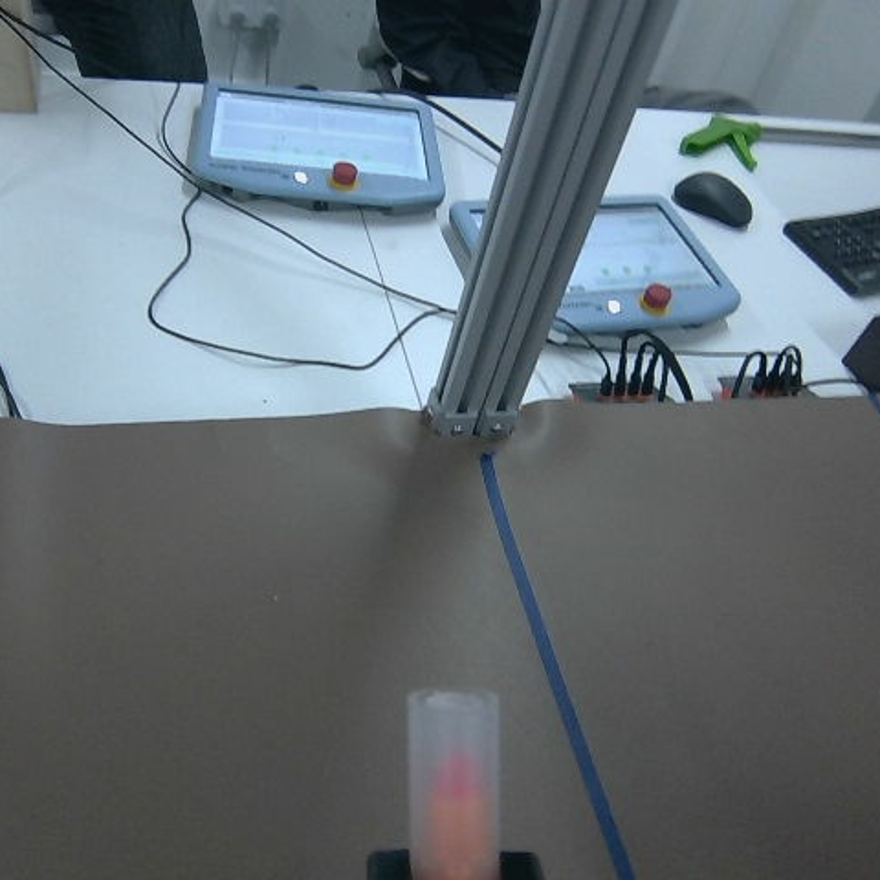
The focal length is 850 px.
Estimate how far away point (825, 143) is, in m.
1.359
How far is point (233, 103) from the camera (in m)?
1.075
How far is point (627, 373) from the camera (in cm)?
90.6
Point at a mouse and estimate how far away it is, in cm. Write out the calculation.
Pixel: (706, 193)
Edges: (680, 183), (750, 210)
Apparent size = √((750 - 680)² + (210 - 183)²) = 75 px
True size ≈ 10.1 cm
Distance from the camera = focal length × true size / apparent size = 850 × 10.1 / 75 = 114.5 cm
